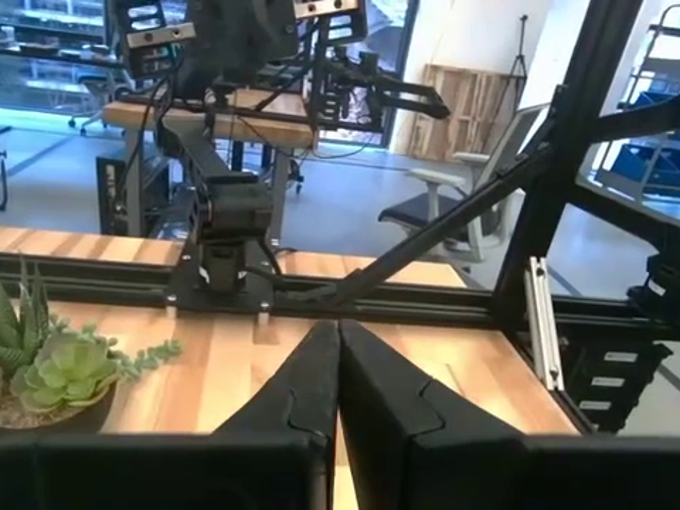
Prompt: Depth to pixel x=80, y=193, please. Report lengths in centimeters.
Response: Pixel x=80, y=193 sits about 275.5 cm away.

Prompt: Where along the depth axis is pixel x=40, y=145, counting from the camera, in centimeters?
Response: About 336.9 cm from the camera.

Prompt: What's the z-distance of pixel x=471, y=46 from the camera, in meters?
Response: Approximately 4.218 m.

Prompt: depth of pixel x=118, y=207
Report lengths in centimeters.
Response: It's roughly 213.3 cm from the lens.

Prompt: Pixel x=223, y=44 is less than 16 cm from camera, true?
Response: No

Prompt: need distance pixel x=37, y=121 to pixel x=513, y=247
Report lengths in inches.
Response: 167.0 in

